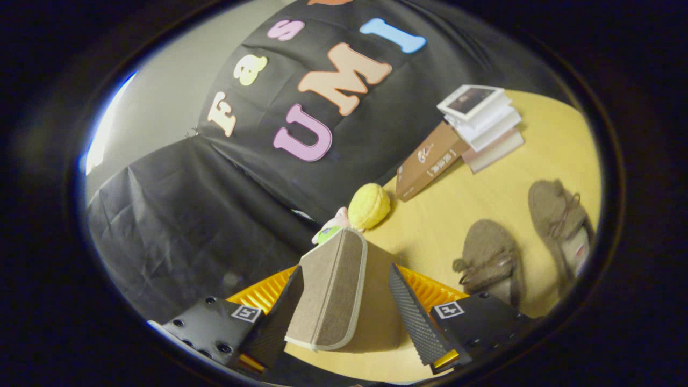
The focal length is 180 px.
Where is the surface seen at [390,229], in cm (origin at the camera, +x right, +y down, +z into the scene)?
(12.4, 9.8, 50.5)

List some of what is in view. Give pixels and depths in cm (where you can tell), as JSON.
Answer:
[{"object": "small toy", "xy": [332, 226], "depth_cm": 65.4}, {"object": "storage box", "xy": [376, 301]}, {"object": "yellow plush ball", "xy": [369, 206], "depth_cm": 54.3}, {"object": "tabletop", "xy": [430, 226], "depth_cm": 38.3}]

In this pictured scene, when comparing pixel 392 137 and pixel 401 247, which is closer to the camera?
pixel 401 247

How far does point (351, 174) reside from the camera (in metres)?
0.945

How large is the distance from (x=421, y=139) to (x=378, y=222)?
513 millimetres

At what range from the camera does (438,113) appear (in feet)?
2.078

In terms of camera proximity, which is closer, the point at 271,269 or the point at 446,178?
the point at 446,178

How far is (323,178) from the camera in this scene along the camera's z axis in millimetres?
994

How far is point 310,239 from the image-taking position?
1051mm

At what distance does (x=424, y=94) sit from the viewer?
0.585m

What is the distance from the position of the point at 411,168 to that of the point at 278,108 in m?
0.739

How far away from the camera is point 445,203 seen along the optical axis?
380 mm

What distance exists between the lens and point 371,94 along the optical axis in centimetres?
64.2

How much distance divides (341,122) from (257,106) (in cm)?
49.5

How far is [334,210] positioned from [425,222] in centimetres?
78.1

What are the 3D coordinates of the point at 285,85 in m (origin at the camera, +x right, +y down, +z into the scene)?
(-0.312, -0.652, 0.649)

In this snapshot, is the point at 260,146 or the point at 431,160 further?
the point at 260,146

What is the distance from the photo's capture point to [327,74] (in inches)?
23.51
